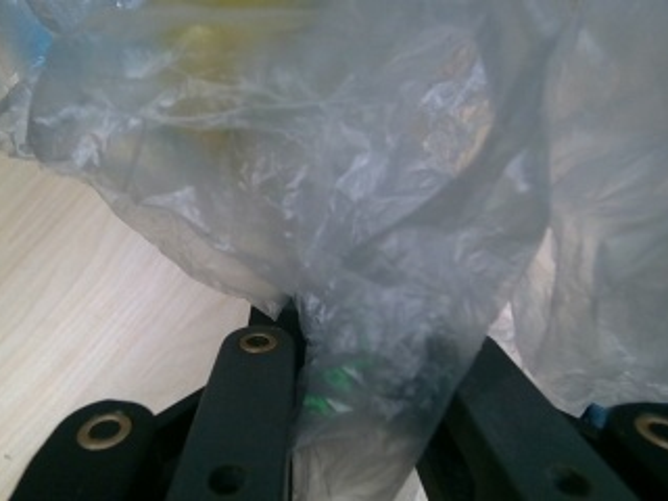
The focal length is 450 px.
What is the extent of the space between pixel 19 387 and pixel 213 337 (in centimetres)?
14.6

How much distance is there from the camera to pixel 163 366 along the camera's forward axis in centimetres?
32.3

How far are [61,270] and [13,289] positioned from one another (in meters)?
0.039

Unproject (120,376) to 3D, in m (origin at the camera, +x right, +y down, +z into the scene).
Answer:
(-0.157, 0.093, 0.318)

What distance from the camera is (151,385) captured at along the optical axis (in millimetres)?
318

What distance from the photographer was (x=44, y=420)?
0.305 metres

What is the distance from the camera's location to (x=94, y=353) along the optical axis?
322 mm

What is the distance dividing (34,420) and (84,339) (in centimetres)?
6.4

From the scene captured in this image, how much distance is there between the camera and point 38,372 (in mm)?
315

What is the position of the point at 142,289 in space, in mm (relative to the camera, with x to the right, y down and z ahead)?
(-149, 30, 341)

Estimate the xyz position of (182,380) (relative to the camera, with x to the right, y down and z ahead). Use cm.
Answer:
(-11.0, 9.5, 32.0)

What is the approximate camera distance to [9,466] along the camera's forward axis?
294 mm

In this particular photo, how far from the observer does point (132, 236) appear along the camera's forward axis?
1.165ft

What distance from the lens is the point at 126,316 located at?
0.333 metres

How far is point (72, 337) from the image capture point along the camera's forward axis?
1.068ft

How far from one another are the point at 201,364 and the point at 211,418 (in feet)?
0.938

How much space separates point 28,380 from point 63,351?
0.031 metres
